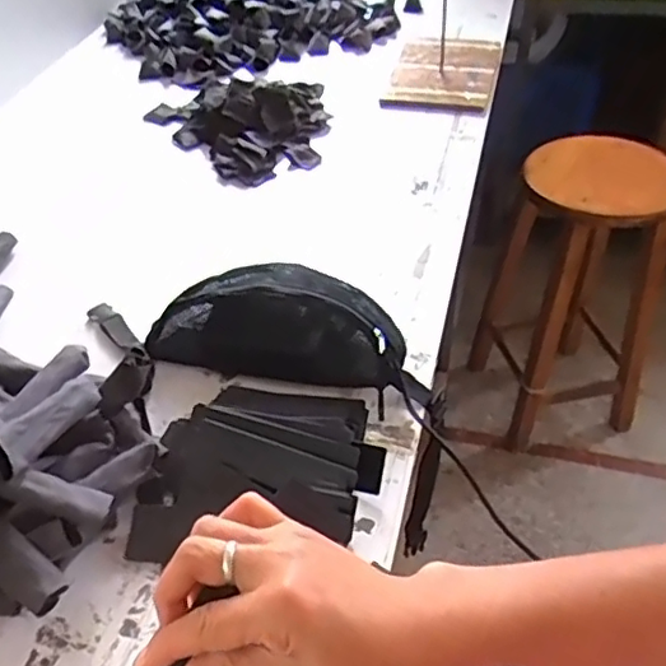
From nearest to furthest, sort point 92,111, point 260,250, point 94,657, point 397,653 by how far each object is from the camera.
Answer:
point 397,653 → point 94,657 → point 260,250 → point 92,111

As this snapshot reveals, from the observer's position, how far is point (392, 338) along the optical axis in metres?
0.753

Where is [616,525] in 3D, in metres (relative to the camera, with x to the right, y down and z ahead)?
(0.598, 0.406, 1.524)

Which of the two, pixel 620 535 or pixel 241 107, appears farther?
pixel 620 535

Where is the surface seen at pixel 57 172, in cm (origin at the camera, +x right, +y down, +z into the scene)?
(-50.8, -29.7, 129.1)

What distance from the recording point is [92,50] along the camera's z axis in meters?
1.489

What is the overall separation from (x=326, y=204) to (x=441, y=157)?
0.625ft

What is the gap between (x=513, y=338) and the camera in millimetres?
1725

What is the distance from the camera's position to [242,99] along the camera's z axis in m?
1.137

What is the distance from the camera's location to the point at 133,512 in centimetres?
63.2

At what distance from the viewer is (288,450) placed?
63.9 cm

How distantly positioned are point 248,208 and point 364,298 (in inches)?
12.48

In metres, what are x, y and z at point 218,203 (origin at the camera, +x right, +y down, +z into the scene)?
(-0.173, -0.196, 1.065)

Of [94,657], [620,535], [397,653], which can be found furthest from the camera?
[620,535]

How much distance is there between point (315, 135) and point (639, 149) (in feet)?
2.196

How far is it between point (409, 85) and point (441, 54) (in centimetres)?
9.4

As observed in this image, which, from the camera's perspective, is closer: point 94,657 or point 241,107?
point 94,657

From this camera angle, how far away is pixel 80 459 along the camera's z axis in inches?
24.85

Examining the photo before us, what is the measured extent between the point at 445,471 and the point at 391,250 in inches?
32.93

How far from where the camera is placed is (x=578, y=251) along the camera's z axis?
1.298m

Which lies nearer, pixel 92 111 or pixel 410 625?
pixel 410 625

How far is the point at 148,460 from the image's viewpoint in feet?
2.069

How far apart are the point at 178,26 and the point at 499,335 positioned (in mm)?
992
